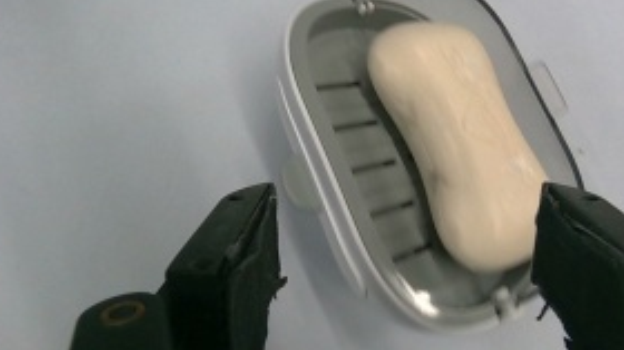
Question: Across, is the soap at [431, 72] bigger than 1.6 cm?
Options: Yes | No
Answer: Yes

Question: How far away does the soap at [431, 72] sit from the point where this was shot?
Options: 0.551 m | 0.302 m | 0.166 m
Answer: 0.166 m

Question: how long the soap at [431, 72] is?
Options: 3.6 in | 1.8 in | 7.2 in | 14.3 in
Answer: 3.6 in

